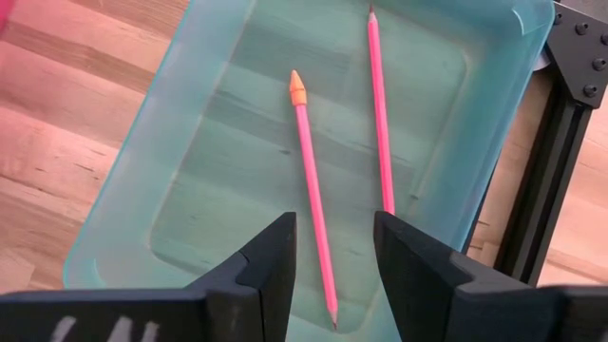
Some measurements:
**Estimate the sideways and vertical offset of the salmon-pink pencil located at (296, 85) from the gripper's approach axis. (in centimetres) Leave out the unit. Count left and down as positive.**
+2.0, -3.5

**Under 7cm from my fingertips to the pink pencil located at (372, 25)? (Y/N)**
N

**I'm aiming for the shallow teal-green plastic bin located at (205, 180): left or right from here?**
left

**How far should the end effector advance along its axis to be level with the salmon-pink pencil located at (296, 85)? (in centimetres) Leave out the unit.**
13.9

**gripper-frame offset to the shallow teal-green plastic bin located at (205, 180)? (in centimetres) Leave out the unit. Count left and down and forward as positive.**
+8.6, +2.9, +11.4

